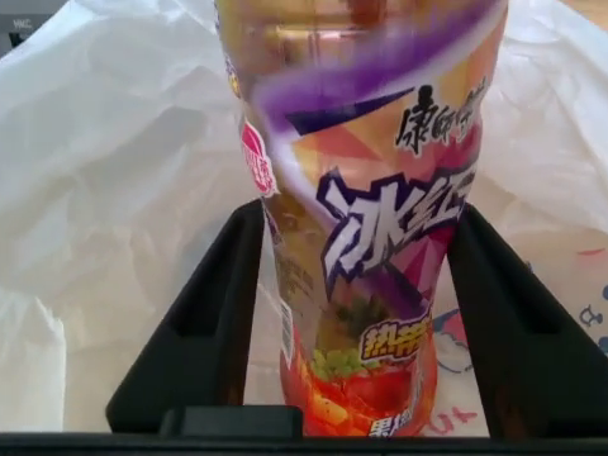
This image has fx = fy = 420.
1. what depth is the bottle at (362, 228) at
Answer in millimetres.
Roughly 86mm from the viewpoint.
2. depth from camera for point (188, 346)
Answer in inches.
It's about 3.0in away.
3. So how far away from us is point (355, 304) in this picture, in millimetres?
Somewhere near 101mm.
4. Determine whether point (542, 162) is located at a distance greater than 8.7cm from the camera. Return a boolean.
true
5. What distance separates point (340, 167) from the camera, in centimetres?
I'd estimate 7.7cm.
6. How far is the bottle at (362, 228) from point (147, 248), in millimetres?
Around 123mm.
